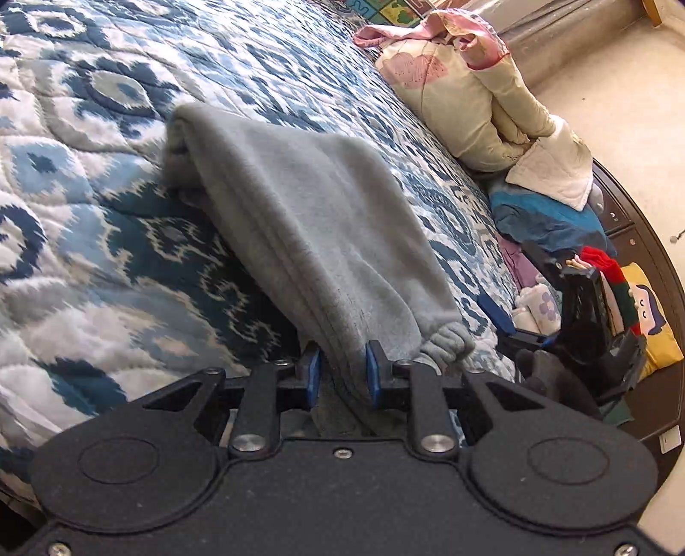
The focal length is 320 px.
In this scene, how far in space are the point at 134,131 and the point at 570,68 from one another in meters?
2.253

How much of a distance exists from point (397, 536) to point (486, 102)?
38.29 inches

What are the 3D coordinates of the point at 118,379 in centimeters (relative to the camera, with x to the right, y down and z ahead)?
(-9.8, 4.5, 10.8)

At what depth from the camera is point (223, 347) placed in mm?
151

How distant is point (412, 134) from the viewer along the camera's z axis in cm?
67.8

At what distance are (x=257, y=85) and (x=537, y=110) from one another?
88.3 cm

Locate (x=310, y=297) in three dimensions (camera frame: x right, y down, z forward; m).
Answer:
(-0.014, 0.009, 0.137)

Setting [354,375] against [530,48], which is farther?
[530,48]

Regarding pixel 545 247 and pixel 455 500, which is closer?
pixel 455 500

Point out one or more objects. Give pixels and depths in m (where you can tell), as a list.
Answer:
- dark wooden headboard (634, 240)
- blue patterned quilt (86, 214): 0.121 m
- grey fleece garment (308, 231)

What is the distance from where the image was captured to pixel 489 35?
2.030 feet

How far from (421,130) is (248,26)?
54.8 cm

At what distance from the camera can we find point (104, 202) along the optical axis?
131 mm

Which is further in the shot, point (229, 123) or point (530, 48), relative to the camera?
point (530, 48)

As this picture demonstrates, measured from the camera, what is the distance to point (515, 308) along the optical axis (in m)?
0.608

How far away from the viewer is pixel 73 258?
0.361 ft

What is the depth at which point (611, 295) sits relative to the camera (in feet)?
1.417

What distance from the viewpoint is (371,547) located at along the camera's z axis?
3.5 cm
